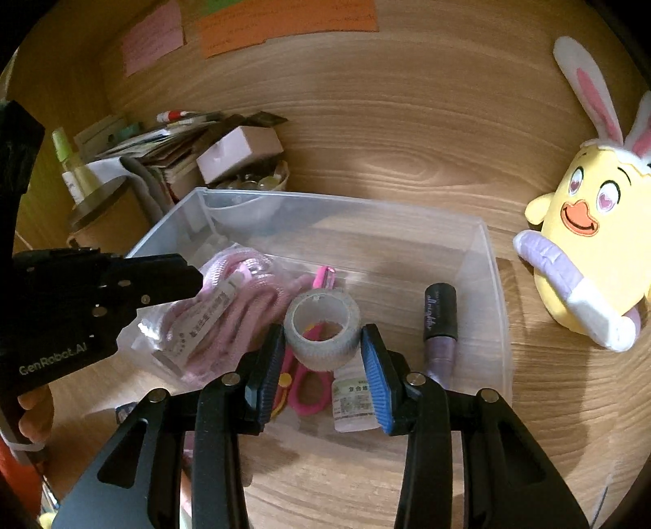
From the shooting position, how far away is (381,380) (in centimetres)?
8.2

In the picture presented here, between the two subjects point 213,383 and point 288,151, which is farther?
point 288,151

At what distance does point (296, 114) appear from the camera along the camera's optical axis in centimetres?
24.4

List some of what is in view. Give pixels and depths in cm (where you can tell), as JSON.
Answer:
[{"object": "bagged pink cord", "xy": [252, 289]}, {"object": "white ointment tube", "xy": [204, 322], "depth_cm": 14.9}, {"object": "purple lip gloss", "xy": [440, 322], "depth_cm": 15.7}, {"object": "white tape roll", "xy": [324, 330]}, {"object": "small white bottle", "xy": [354, 403], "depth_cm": 12.4}, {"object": "yellow bunny plush", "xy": [590, 244]}]

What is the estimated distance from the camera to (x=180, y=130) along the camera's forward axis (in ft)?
0.66

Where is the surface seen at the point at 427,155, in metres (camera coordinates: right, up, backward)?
(0.114, 0.123, -0.231)

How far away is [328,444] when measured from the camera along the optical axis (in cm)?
13.3

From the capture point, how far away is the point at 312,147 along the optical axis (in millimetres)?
269

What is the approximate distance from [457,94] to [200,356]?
0.31 metres

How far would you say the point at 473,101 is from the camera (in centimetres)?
16.9

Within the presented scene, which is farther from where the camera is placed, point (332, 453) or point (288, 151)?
point (288, 151)

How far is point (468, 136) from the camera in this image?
0.648 ft

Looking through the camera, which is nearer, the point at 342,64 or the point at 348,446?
the point at 348,446

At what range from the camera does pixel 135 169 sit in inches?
7.60

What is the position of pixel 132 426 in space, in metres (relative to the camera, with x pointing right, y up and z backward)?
(-0.057, -0.047, -0.048)

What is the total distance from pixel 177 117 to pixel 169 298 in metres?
0.29

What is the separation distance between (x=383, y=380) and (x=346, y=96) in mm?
255

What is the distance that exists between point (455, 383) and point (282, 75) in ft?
1.06
